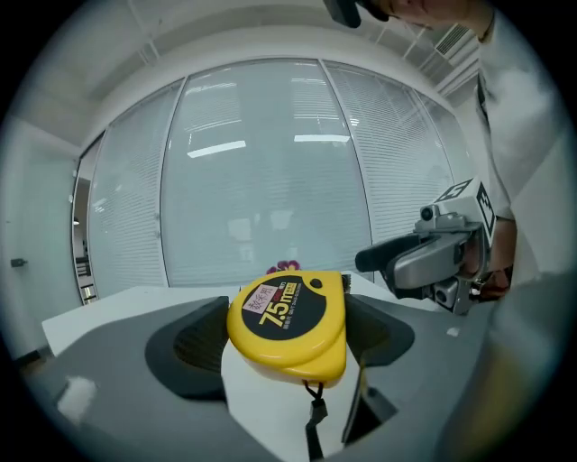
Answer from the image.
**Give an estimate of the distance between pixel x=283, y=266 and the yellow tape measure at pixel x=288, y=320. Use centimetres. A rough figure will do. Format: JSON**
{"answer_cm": 22}

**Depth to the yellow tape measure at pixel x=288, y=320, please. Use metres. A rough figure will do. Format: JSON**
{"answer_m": 0.08}

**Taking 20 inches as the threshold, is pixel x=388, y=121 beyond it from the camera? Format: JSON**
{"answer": true}

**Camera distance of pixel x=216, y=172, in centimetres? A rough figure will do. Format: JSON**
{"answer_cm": 59}

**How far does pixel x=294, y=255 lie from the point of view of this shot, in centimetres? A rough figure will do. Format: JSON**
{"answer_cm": 62}

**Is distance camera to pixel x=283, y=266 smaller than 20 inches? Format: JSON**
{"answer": true}

